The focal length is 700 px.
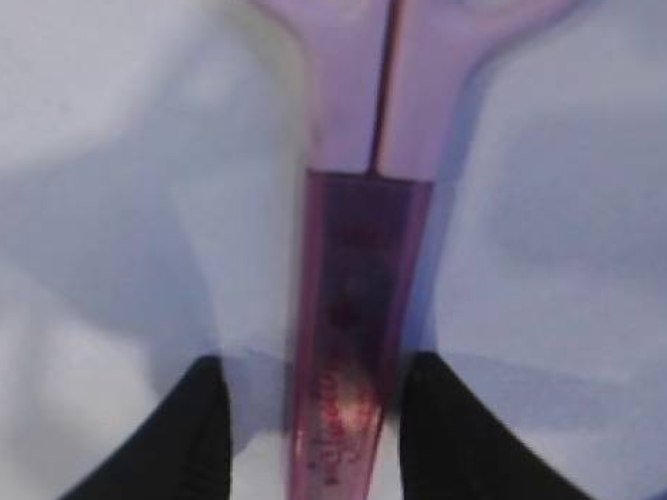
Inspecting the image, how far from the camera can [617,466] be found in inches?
5.06

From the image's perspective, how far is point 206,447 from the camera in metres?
0.096

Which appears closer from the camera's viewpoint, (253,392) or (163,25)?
(163,25)

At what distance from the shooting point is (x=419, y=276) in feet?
0.374

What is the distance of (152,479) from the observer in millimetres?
81

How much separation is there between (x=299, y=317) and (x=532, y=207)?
4.1 centimetres

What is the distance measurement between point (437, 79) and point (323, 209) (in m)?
0.025

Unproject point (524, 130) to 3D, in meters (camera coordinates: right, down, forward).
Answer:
(0.029, -0.018, 0.105)

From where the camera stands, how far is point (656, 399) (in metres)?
0.123

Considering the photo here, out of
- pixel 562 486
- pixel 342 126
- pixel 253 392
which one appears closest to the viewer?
pixel 562 486

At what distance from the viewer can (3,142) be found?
4.15 inches

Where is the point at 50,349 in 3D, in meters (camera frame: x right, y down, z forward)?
(-0.048, 0.017, 0.119)

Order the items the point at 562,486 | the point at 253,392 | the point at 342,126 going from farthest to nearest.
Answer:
the point at 253,392 > the point at 342,126 > the point at 562,486

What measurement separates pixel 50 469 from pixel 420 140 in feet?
0.292

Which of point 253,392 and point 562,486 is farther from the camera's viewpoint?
point 253,392

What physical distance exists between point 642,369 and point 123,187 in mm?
91

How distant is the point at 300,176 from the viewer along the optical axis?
0.354ft

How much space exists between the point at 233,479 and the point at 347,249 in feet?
0.174

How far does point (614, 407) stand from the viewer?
0.124 m

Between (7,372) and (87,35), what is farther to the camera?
(7,372)

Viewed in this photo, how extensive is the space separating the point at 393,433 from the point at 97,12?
0.084 metres

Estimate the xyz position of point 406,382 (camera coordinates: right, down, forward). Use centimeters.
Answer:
(1.2, 2.1, 11.4)

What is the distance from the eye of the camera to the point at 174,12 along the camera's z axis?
0.099 m
